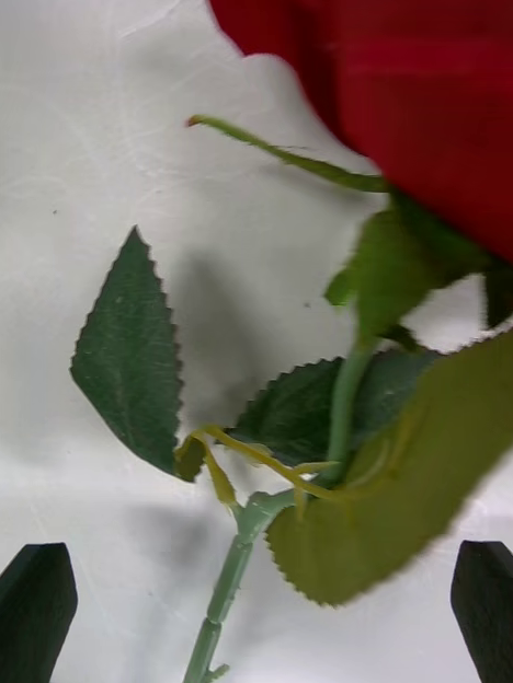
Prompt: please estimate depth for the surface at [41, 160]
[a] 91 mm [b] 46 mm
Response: a

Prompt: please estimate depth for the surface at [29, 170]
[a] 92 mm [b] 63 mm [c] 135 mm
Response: a

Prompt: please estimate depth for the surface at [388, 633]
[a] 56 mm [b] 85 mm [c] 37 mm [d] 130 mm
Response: d

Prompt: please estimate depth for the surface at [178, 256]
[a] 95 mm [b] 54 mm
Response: a

